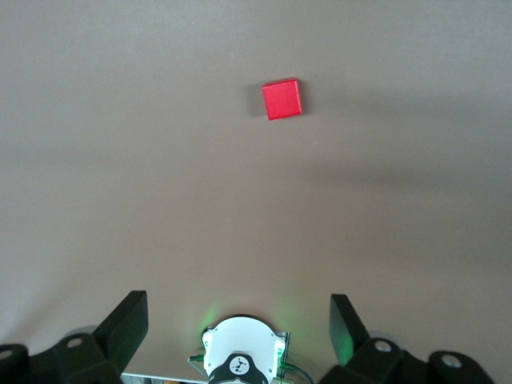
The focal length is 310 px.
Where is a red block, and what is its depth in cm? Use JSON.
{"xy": [282, 95], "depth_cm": 44.1}
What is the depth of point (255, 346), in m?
0.646
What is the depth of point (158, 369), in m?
0.790
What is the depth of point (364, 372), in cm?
8.9
